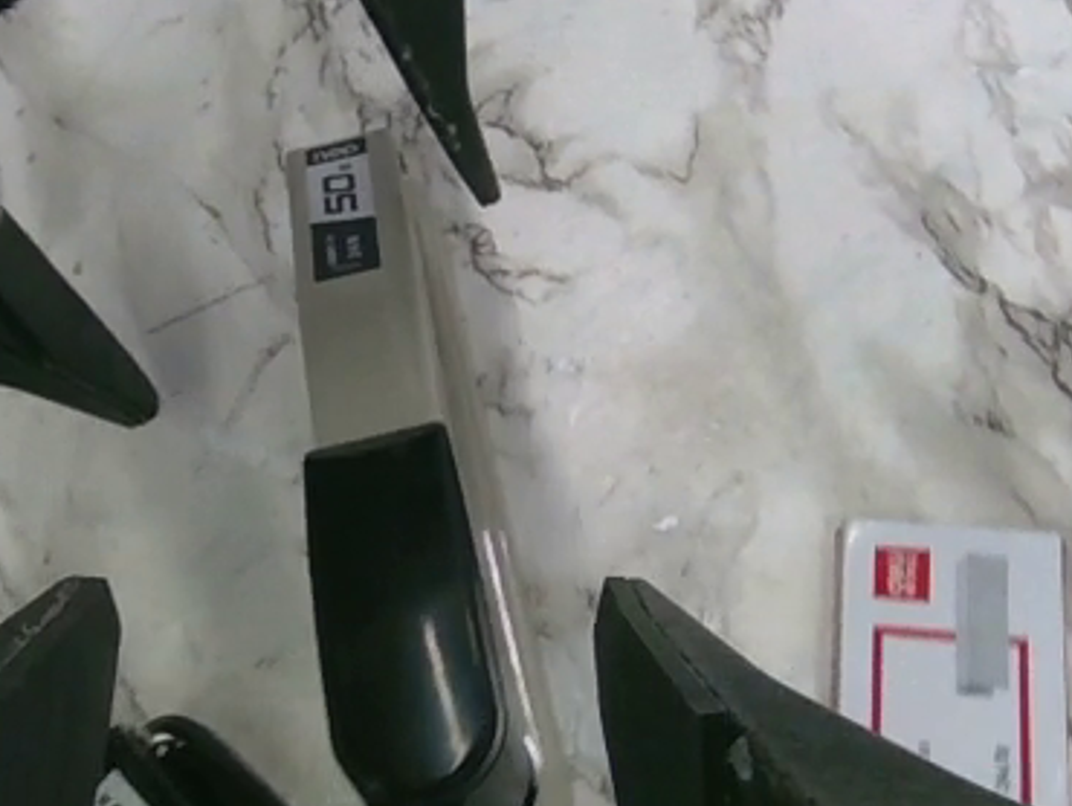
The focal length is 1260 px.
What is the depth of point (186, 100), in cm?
31.5
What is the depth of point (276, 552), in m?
0.271
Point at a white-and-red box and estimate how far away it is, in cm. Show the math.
Position in the image: (954, 685)
Edge pixels: (838, 668), (1064, 668)
Apparent size = 1064 - 838 = 226 px
Real size: about 3.9 cm
Distance = focal length * real size / apparent size = 1260 * 3.9 / 226 = 21.7 cm
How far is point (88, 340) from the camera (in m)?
0.247
